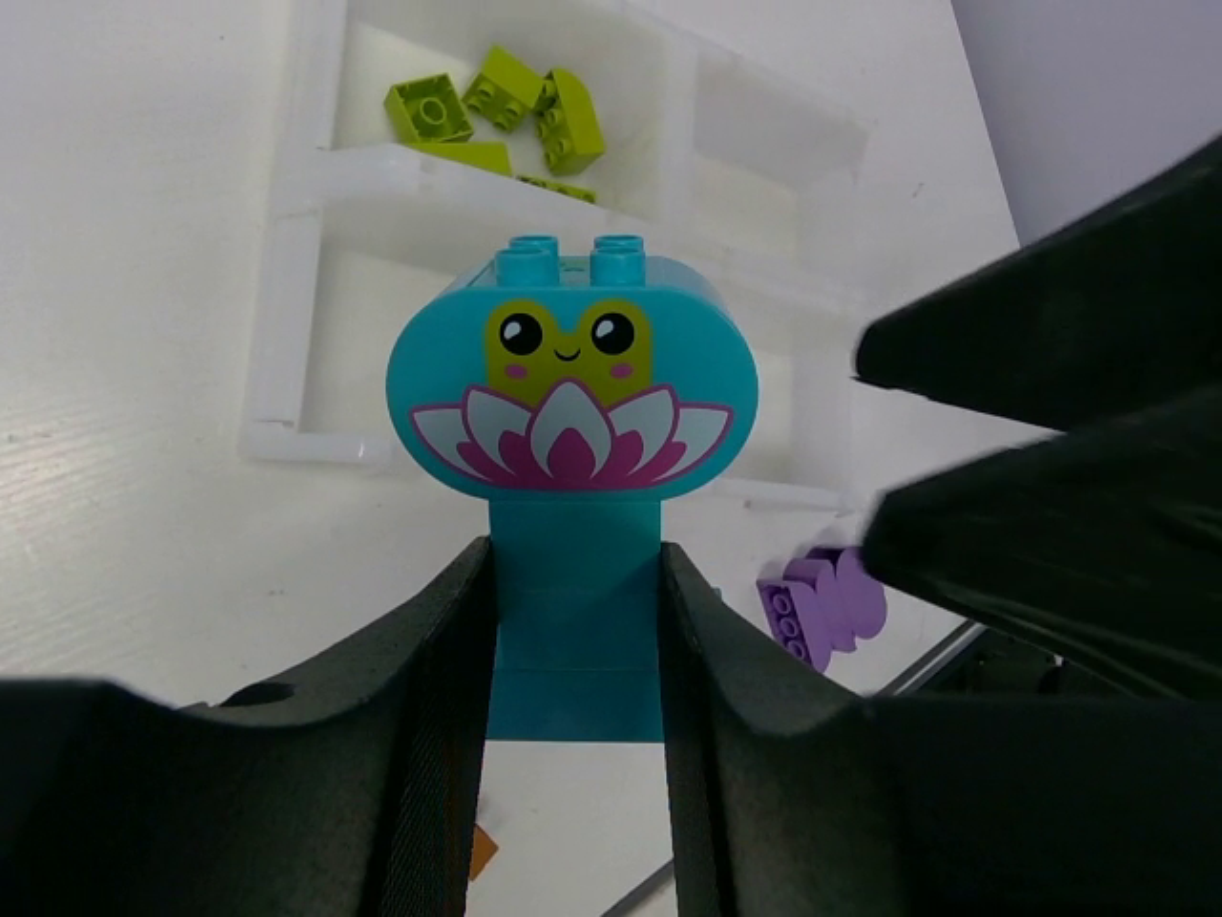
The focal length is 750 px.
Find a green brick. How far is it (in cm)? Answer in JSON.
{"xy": [426, 109], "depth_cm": 37.7}
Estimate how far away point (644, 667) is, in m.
0.150
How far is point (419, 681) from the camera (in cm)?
8.2
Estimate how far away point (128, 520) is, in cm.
31.5
